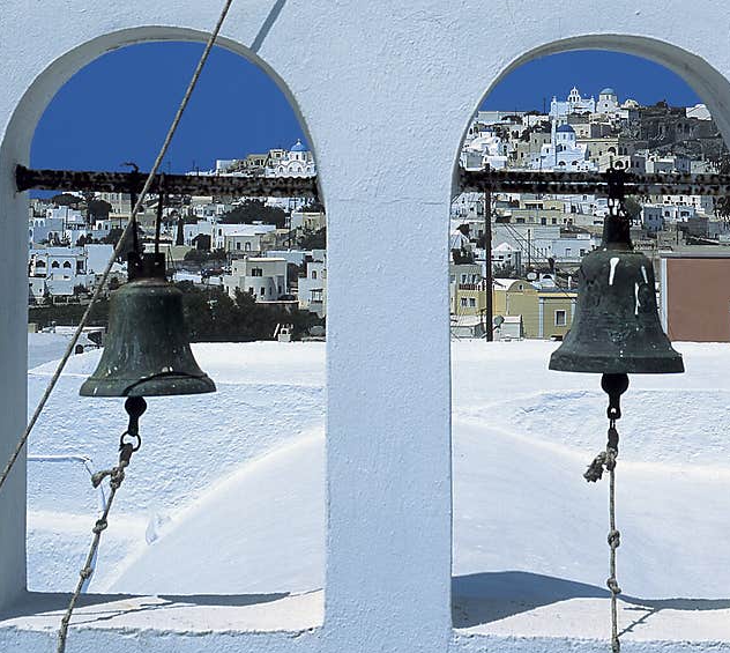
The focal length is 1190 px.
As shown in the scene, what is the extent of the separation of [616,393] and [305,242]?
1115 inches

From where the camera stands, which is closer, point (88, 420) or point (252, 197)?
point (252, 197)

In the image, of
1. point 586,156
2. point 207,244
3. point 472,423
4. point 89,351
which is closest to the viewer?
point 472,423

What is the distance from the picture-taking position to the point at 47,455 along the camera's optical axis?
824cm

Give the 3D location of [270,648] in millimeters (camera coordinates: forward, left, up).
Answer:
(2835, 225, -770)

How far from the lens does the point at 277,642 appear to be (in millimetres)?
2835

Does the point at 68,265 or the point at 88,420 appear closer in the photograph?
the point at 88,420

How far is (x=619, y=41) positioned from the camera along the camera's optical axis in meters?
2.92

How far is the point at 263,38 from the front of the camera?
2856mm

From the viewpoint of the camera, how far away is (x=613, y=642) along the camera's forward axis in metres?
2.80

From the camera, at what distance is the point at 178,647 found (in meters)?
2.85

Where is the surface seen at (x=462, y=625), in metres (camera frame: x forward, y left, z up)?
(2.90, -0.24, -0.73)

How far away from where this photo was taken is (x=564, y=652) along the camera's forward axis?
9.22ft

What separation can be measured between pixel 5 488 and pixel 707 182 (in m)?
1.92

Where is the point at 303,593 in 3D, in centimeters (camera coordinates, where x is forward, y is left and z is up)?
(332, 17, -75)

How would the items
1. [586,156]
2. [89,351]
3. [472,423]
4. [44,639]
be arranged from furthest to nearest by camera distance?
1. [586,156]
2. [89,351]
3. [472,423]
4. [44,639]

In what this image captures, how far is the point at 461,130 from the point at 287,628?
1.27m

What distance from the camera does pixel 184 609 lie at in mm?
3059

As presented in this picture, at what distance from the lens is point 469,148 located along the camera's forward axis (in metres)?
61.6

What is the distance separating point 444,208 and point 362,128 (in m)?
0.27

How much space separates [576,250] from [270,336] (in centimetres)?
2100

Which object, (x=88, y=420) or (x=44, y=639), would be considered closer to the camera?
(x=44, y=639)

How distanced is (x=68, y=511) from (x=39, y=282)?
72.7 feet
